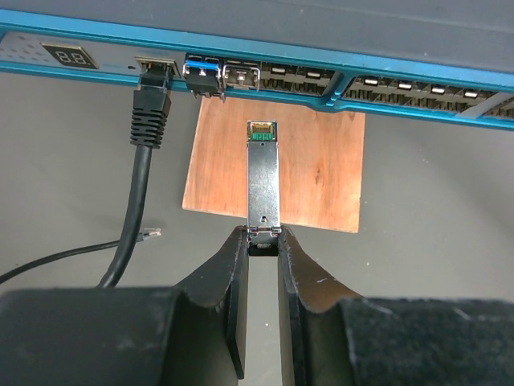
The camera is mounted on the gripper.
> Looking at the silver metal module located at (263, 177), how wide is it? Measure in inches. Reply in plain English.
To grasp the silver metal module located at (263, 177), the gripper must open about 0.5 inches.
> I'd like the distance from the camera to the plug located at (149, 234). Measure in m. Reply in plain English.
From the viewpoint of this photo, the plug located at (149, 234) is 0.369 metres away.
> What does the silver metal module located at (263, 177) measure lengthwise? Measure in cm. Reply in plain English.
Tip to tip, the silver metal module located at (263, 177) measures about 5.4 centimetres.
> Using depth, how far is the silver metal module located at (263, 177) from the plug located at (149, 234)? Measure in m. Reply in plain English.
Between the silver metal module located at (263, 177) and the plug located at (149, 234), the distance is 0.273 metres.
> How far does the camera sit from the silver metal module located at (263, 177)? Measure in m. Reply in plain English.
Measured from the camera, the silver metal module located at (263, 177) is 0.136 metres away.
